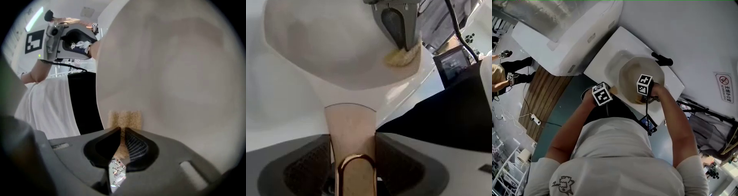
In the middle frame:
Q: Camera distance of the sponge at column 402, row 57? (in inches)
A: 9.1 in.
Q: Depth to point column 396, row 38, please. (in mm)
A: 236 mm.
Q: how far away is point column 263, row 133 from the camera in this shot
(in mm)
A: 113 mm.
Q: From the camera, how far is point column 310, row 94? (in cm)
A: 16.5 cm.
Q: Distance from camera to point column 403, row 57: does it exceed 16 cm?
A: Yes.
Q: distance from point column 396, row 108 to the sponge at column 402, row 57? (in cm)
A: 10.2 cm.
